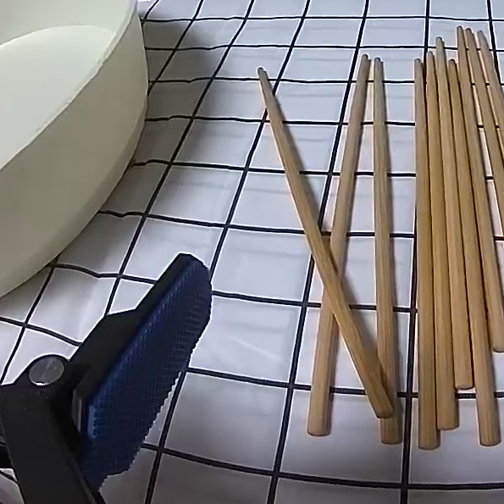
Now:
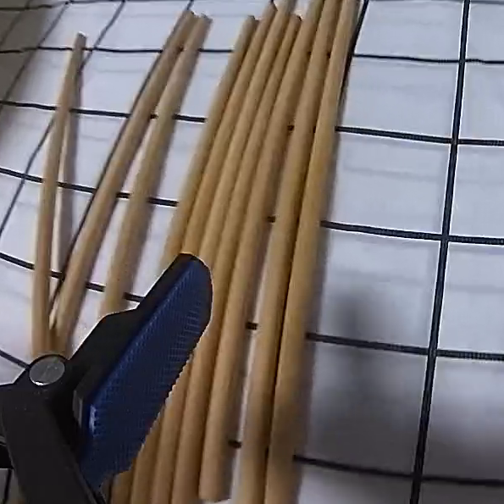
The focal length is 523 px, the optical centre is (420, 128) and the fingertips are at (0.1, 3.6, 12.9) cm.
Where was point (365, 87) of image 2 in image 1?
out of view
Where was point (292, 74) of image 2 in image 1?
[466, 95]
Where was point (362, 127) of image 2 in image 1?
out of view
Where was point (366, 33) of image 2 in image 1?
[503, 71]
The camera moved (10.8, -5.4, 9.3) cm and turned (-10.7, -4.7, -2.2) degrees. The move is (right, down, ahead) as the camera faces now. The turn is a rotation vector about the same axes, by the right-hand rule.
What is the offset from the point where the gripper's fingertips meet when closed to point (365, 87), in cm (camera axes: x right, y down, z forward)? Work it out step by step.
In image 1: out of view, so can't triangulate
Estimated depth ≈ 20.8 cm
Right of the camera = (x - centre x) × depth / focal length = (365 - 420) × 20.8 / 523 = -2.2 cm
Down from the camera = (y - centre y) × depth / focal length = (87 - 128) × 20.8 / 523 = -1.6 cm
Offset = (right, down, depth) - fingertips = (-2.2, -1.6, 20.8) - (0.1, 3.6, 12.9) = (-2.3, -5.2, 7.9) cm
Is that point where the fingertips would close? no
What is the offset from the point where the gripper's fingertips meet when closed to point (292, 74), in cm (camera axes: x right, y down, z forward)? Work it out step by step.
In image 1: (466, 95)
Lens distortion: small
With the camera's turn undone = (466, 95) rotated by (10.7, 4.7, 2.2) degrees = (515, -4)
Disparity in x = 515 - 292 = 223 px
Pixels from centre = 515 - 420 = 95 px
Depth = (focal length × move right - pixels from centre × move ahead) / disparity = (523 × 10.8 - 95 × 9.3) / 223 = (5648.4 - 883.5) / 223 = 4764.9 / 223 = 21.4 cm
Right of the camera ≈ -5.4 cm
Down from the camera ≈ -2.3 cm
Offset = (right, down, depth) - fingertips = (-5.4, -2.3, 21.4) - (0.1, 3.6, 12.9) = (-5.5, -5.9, 8.5) cm
Is that point where the fingertips would close? no
